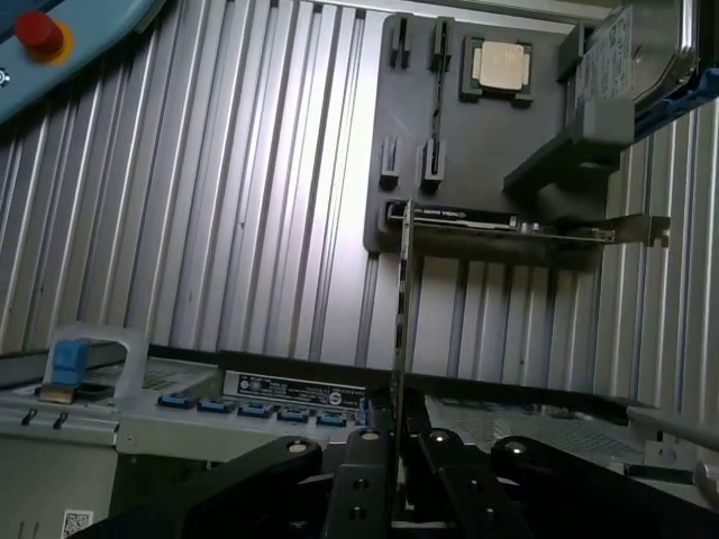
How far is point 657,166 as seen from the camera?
40.2cm

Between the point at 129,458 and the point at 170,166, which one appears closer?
the point at 129,458

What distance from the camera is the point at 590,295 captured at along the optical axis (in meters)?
0.39

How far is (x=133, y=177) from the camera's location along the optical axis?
0.38 meters

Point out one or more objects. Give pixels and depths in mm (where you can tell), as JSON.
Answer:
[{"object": "hard drive", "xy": [640, 44], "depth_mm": 286}, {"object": "silver bracket", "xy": [645, 230], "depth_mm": 267}, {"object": "thin blade", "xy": [402, 313]}, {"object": "holder", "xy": [409, 136], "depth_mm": 386}, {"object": "square silver processor", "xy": [501, 63], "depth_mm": 381}]

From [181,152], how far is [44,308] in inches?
6.81

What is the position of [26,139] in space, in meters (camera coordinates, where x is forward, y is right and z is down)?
(0.381, -0.289, -0.117)

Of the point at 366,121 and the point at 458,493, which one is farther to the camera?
the point at 366,121

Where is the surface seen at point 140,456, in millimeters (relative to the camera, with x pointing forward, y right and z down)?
(228, -113, 95)

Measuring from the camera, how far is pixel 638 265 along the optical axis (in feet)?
1.28

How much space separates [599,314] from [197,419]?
0.34 m

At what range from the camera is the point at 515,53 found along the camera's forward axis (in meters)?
0.38

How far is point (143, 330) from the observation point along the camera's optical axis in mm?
365

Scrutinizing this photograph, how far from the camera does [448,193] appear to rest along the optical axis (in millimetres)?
381

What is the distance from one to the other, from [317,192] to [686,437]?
31.3cm

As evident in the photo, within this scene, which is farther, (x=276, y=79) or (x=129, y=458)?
(x=276, y=79)

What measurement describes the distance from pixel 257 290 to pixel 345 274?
0.247ft

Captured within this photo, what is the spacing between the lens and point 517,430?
266 millimetres
